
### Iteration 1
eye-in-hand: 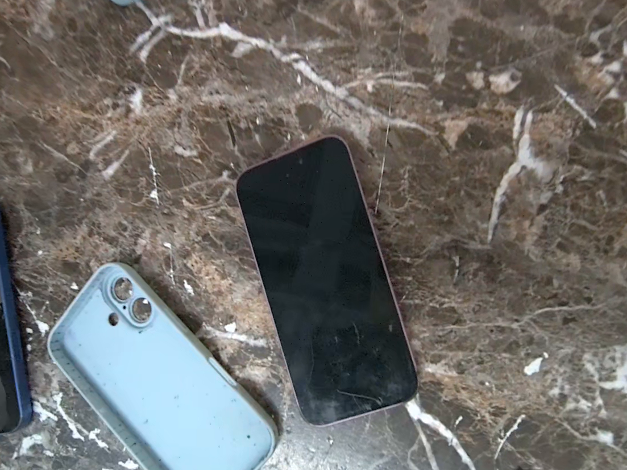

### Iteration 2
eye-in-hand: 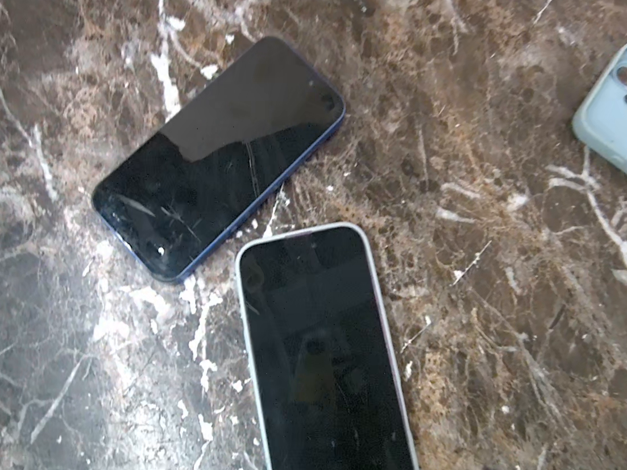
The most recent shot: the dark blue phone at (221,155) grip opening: 7.3 cm.
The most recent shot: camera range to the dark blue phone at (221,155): 22.1 cm.
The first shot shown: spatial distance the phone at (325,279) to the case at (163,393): 12.2 cm.
